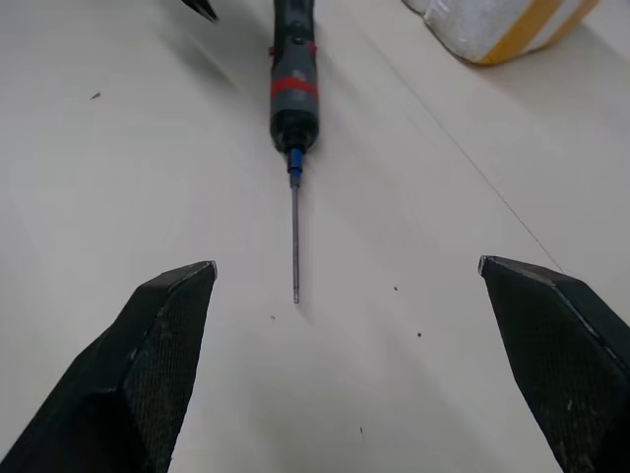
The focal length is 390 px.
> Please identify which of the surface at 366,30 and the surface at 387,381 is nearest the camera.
the surface at 387,381
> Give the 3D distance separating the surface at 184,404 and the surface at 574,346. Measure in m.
Straight line: 0.074m.
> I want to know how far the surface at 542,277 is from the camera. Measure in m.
Around 0.077m.
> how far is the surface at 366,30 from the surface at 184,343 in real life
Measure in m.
That's roughly 0.349m.
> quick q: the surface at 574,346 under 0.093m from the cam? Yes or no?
Yes.
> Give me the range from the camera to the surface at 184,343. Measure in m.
It's 0.079m away.
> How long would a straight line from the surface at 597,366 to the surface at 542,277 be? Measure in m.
It comes to 0.020m.
